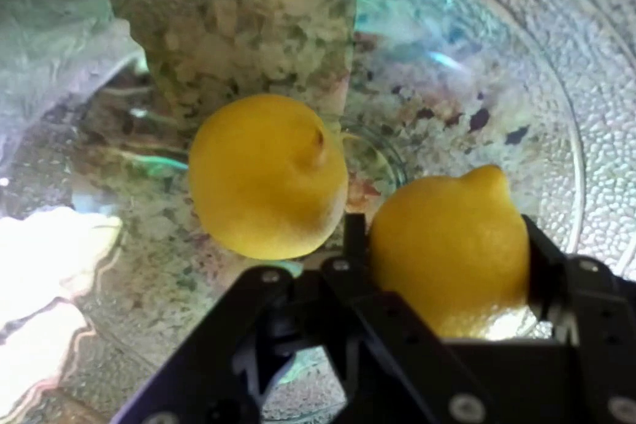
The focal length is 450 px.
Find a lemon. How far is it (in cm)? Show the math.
Position in the image: (267, 161)
Endpoints: (189, 177), (346, 177)
Span in pixels = 346 - 189 = 157 px
Real span: about 6.0 cm
Depth = focal length * real span / span in pixels = 450 * 6.0 / 157 = 17.2 cm
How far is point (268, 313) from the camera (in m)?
0.10
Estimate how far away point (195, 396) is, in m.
0.08
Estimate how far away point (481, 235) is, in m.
0.14
